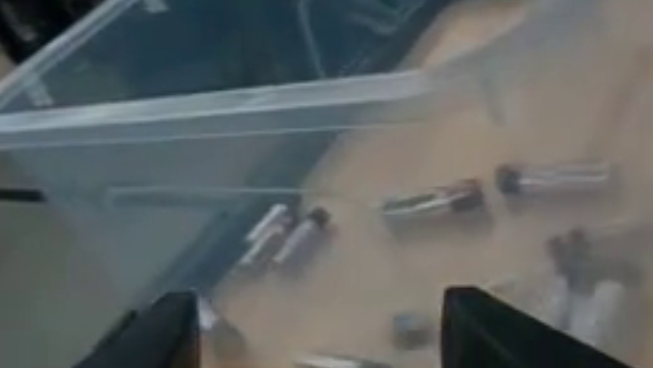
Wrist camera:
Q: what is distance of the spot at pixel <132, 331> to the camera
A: around 90mm
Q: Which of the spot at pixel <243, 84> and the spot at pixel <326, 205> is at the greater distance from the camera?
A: the spot at pixel <243, 84>
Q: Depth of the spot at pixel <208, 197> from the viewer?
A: around 275mm
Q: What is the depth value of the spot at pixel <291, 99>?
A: around 212mm
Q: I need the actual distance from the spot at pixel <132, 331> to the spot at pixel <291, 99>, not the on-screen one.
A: around 129mm
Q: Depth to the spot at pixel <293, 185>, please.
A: around 254mm
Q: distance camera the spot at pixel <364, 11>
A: around 404mm
